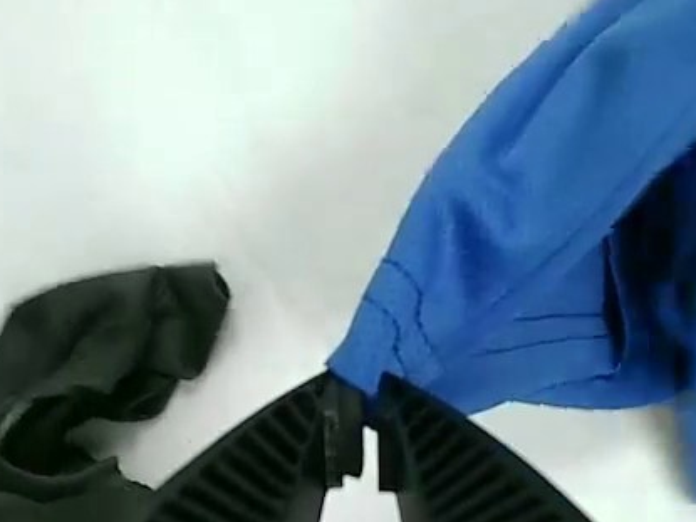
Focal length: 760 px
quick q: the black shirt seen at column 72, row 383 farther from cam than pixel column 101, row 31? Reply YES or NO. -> NO
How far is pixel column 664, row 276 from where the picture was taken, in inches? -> approx. 9.9 inches
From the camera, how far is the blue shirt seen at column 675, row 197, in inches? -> approx. 9.9 inches
